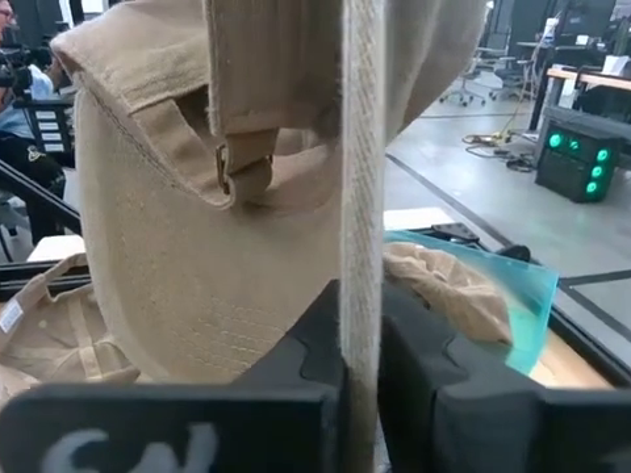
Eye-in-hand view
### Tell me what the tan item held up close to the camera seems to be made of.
It seems to be made of woven fabric.

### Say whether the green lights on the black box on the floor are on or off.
The green lights are on.

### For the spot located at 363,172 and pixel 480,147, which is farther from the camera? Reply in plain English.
Pixel 480,147 is farther.

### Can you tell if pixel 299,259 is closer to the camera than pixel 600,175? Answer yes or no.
yes

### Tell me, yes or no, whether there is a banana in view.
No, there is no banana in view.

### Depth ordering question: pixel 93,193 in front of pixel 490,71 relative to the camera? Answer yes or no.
yes

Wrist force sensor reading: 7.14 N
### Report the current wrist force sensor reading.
7.14 N

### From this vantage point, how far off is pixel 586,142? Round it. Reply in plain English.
3.1 metres from the camera.

